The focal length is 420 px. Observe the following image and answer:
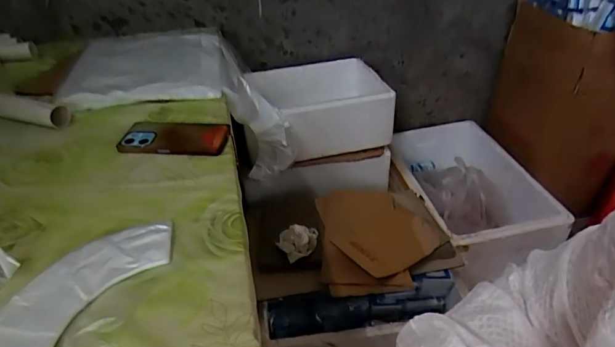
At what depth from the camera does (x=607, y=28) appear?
1.061 m

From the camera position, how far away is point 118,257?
0.457 m

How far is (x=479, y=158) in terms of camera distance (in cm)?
130.4

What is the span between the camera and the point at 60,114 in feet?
2.220

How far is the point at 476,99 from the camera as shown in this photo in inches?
60.53

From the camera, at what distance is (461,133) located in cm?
144.4

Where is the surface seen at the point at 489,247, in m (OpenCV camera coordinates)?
(0.466, 0.190, 1.066)

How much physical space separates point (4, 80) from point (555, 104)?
142.8cm

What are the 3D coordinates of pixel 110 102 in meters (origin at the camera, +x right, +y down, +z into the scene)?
(-0.338, -0.121, 0.714)

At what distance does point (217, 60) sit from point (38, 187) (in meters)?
0.430

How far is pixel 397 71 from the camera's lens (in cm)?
138.2

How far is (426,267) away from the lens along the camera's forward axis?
2.829ft

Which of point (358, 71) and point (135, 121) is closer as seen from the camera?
point (135, 121)

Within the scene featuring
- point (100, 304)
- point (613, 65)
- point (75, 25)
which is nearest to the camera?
point (100, 304)

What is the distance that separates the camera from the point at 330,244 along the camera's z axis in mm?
848

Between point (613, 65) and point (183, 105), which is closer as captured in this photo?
point (183, 105)

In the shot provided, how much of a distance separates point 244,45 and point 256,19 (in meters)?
0.078

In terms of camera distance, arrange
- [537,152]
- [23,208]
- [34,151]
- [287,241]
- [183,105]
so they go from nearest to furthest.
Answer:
[23,208] → [34,151] → [183,105] → [287,241] → [537,152]

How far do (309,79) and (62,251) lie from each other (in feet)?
2.636

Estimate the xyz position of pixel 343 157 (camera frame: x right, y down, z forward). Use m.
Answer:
(0.094, -0.042, 1.082)

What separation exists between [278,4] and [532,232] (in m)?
0.865

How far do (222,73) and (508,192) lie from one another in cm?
84.0
